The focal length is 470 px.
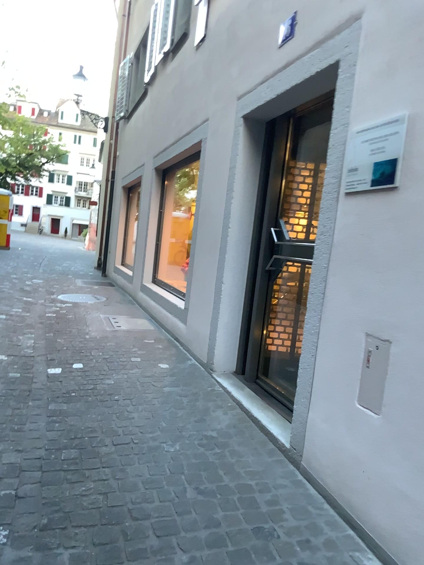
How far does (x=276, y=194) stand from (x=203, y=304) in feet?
3.94

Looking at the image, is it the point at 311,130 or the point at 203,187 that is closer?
the point at 311,130

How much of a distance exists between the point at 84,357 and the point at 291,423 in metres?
2.07

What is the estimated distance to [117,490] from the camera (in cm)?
208

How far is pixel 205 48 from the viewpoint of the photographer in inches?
191

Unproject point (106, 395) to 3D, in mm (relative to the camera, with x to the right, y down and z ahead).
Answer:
(-708, 800, 3160)

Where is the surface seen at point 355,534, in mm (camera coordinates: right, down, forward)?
(596, 1065, 1937)

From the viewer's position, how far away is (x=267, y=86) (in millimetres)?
3273

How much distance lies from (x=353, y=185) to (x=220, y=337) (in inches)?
75.7

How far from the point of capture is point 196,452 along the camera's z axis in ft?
8.14

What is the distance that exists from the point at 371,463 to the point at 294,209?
2451 mm

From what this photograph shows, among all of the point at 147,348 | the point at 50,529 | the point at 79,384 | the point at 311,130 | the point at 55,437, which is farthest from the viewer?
the point at 147,348

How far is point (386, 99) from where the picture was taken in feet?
6.63

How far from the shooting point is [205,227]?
4332 millimetres

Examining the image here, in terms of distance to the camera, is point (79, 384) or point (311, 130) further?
point (311, 130)

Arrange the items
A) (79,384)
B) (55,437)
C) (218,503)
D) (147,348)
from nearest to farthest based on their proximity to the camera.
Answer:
1. (218,503)
2. (55,437)
3. (79,384)
4. (147,348)

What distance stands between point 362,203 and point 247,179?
1.67 m

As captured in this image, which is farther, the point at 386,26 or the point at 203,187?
the point at 203,187

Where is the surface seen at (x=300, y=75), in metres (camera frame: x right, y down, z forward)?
(0.54, -1.21, 2.83)

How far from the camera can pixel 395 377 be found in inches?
71.5

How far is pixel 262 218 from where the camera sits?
3.69m

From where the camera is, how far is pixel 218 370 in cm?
377

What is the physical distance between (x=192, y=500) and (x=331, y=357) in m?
0.91
